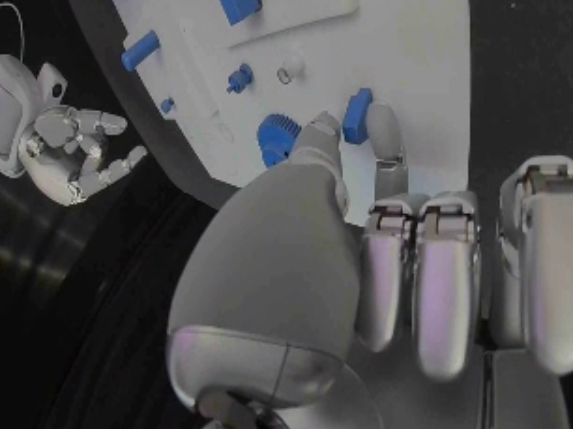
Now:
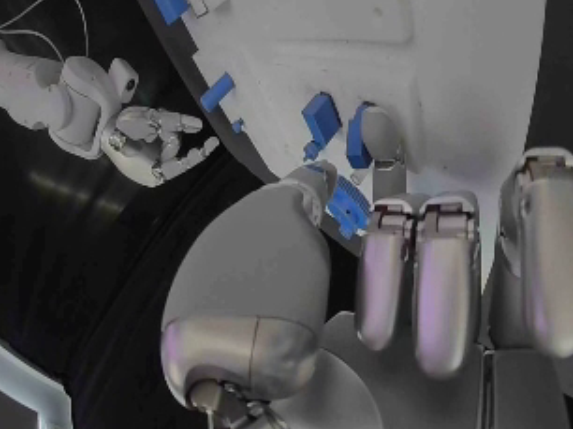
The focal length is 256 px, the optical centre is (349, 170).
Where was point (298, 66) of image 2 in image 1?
out of view
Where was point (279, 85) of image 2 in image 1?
[199, 11]
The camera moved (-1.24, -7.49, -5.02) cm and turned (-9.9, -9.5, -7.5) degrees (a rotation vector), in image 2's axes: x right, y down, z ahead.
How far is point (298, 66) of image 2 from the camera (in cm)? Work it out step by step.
In image 1: out of view, so can't triangulate
Estimated depth ≈ 16.1 cm
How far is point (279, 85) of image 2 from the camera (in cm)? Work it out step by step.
In image 1: (199, 11)
Lens distortion: too large to triangulate
Estimated depth ≈ 19.9 cm
